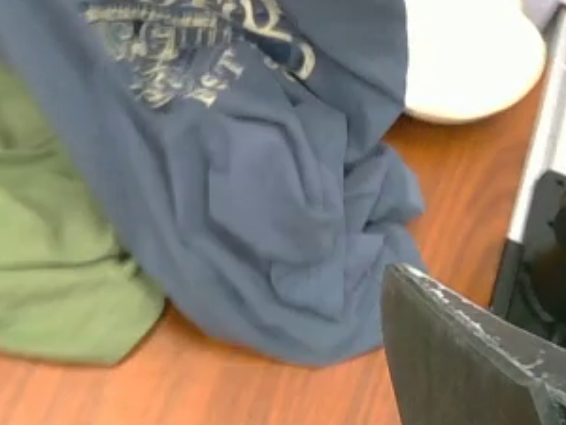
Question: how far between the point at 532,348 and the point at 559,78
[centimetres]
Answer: ~59.0 cm

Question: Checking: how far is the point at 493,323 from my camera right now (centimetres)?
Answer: It's 11.5 cm away.

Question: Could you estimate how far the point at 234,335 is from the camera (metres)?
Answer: Roughly 0.455 m.

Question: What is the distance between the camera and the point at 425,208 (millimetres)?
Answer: 548 mm from the camera.

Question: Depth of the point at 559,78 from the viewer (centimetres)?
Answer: 64.4 cm, roughly.

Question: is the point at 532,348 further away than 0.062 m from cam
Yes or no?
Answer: Yes

